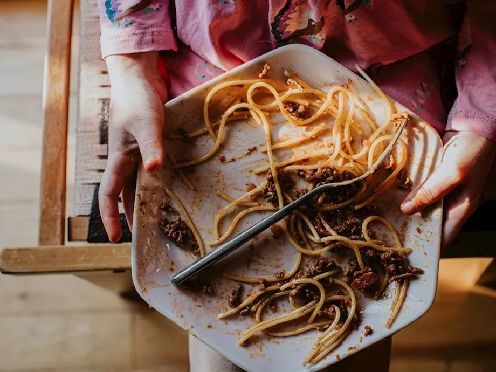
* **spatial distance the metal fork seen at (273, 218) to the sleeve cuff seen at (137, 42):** 169 millimetres.
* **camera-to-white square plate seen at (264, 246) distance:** 559 millimetres.
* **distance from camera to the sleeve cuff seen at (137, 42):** 576 millimetres.
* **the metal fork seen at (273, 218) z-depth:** 544 millimetres.
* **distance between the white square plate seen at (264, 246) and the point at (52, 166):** 216 millimetres.
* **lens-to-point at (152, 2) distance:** 575 millimetres.
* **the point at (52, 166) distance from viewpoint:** 655 millimetres.
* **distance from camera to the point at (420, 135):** 566 millimetres.
